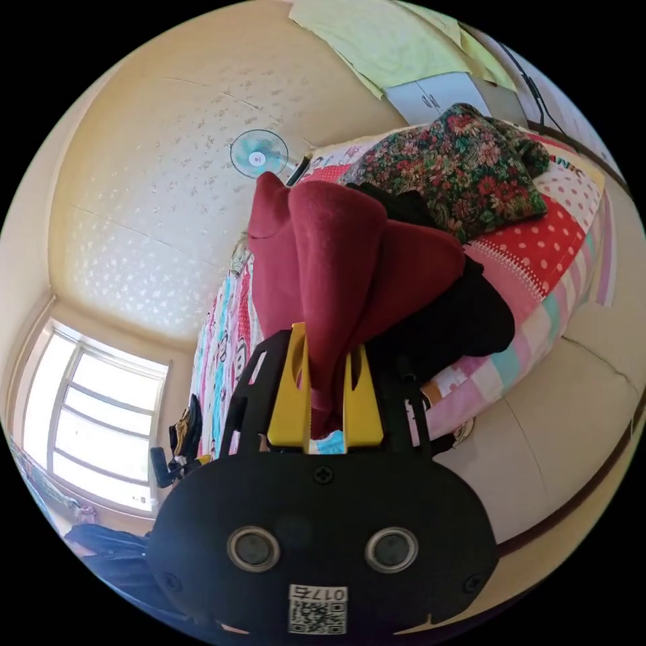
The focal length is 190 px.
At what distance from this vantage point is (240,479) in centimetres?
4.1

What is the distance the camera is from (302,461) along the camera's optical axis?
0.047 meters

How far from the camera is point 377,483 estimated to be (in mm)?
41

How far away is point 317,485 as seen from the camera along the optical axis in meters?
0.042

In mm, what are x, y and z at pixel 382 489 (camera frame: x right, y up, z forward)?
(16, -44, 40)

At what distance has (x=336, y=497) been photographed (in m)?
0.039

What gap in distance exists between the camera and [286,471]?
45 mm

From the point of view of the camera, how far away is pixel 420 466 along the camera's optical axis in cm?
4.4

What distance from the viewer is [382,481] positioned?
42 millimetres

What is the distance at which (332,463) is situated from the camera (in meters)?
0.047
